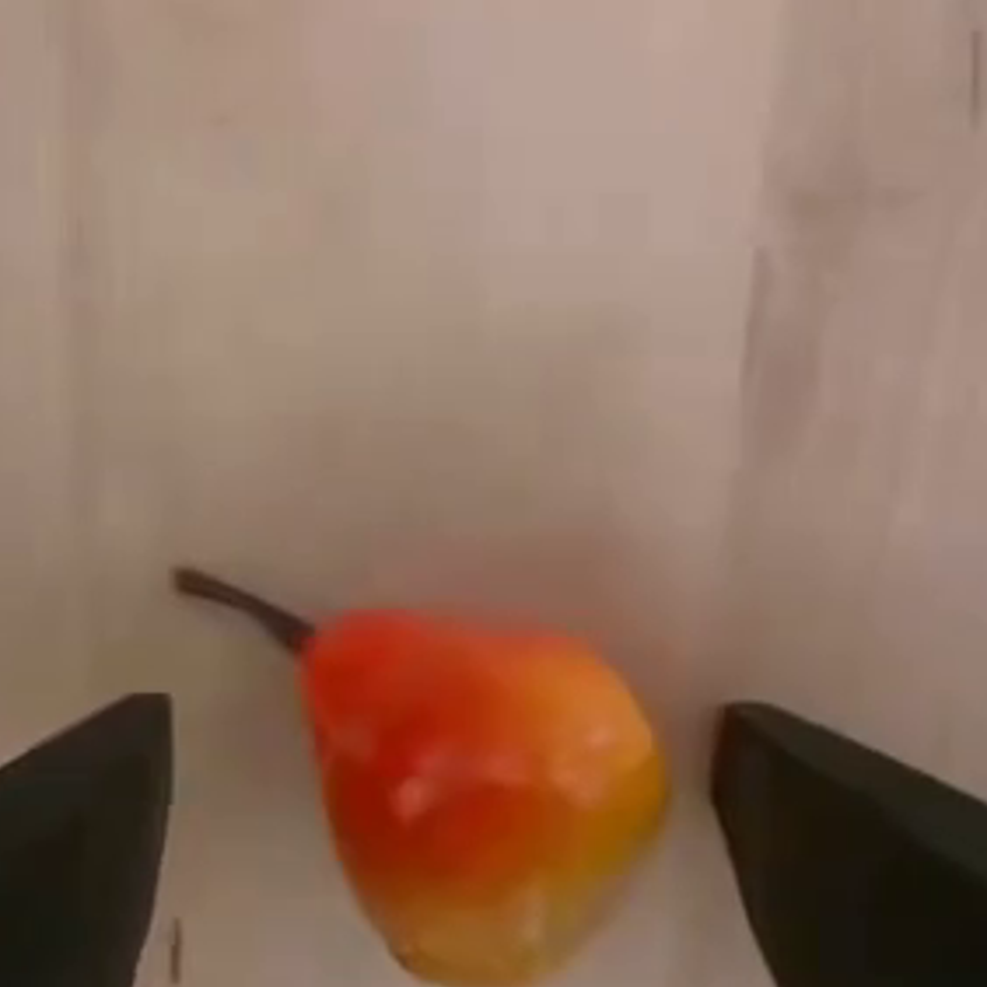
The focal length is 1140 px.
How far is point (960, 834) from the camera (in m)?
0.076
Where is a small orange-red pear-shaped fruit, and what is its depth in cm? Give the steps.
Location: (491, 768)
Opposite edges: (322, 796), (583, 645)
Apparent span = √((583 - 322)² + (796 - 645)²) = 302 px
Physical span ≈ 2.4 cm
Distance from the camera = focal length × physical span / apparent span = 1140 × 2.4 / 302 = 9.1 cm
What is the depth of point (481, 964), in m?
0.088
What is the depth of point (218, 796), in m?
0.114
